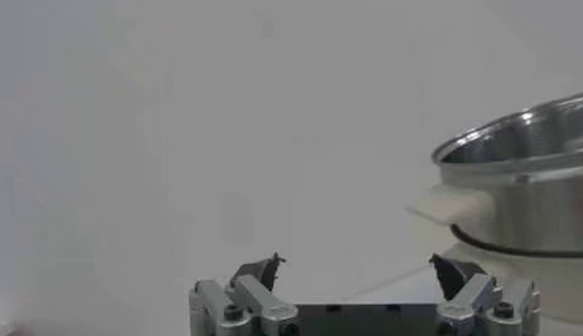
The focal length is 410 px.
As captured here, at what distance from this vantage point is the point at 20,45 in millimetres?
589

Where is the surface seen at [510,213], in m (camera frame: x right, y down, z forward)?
(0.157, 0.032, 0.278)

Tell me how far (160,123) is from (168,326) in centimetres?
31.6

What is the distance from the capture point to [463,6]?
0.629m

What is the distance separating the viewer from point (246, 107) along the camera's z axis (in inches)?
24.44

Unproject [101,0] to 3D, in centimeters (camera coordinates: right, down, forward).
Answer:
(-25.6, -22.6, 58.5)

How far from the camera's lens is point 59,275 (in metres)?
0.640

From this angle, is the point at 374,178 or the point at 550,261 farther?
the point at 374,178

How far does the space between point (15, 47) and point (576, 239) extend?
2.237 ft

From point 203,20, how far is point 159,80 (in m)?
0.105

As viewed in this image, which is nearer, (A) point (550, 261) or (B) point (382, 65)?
(A) point (550, 261)

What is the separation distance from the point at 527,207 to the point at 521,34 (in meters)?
0.503

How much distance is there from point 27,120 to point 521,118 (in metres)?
0.650

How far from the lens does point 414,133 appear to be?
643 millimetres

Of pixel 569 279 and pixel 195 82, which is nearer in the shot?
pixel 569 279

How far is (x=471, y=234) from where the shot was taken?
31.8 centimetres

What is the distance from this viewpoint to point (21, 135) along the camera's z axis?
60.8cm

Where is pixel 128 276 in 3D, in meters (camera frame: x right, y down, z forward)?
(-0.244, 0.165, 0.645)

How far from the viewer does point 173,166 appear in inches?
24.65

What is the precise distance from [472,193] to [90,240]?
1.815 feet

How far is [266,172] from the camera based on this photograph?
2.088ft
